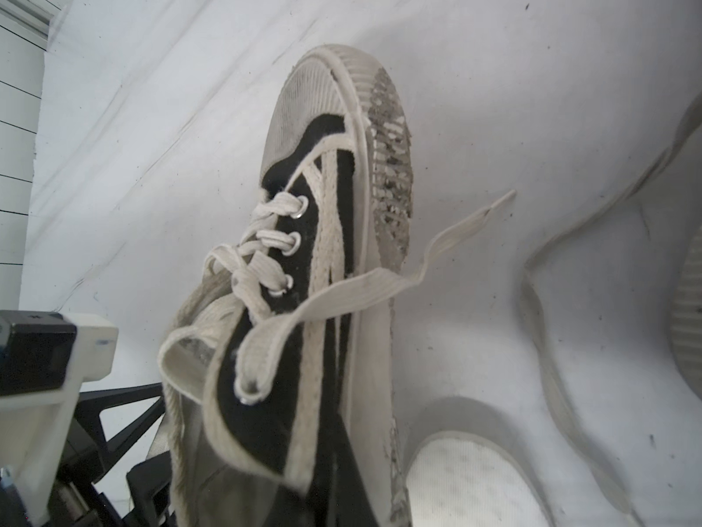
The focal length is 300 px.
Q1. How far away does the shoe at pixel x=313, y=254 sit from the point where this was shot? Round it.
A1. around 10 centimetres

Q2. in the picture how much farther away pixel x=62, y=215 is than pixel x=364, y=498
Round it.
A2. around 32 centimetres

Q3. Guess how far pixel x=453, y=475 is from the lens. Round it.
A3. around 16 centimetres

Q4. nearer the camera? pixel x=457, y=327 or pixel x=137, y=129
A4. pixel x=457, y=327

